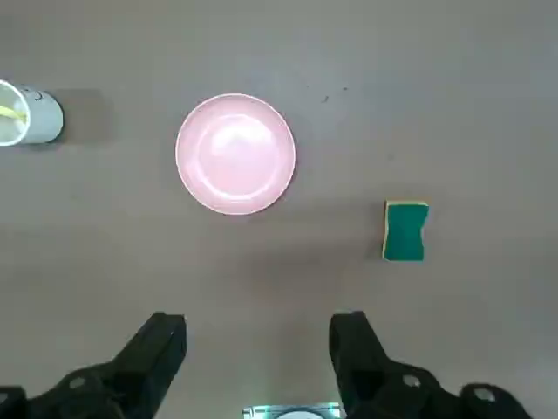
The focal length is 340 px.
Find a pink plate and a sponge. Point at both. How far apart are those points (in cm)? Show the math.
Pink plate: pixel (235, 143), depth ≈ 57.3 cm
Sponge: pixel (405, 216), depth ≈ 56.8 cm
Difference across the image ≈ 31.2 cm
Depth difference = 57.3 − 56.8 = 0.5 cm
Distance = √(difference across the image² + depth difference²) = √(31.2² + 0.5²) = 31.2 cm
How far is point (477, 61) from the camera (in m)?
0.538
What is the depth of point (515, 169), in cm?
57.1
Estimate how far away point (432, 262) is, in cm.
60.9
